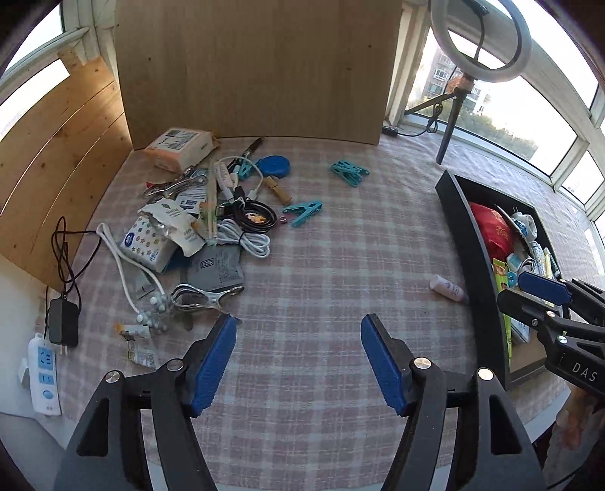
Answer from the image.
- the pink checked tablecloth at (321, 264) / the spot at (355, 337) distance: 92 millimetres.
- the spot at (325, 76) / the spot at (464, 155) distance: 412 millimetres.
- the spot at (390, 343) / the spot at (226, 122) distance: 451 millimetres.
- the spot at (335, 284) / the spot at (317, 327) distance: 54 millimetres.
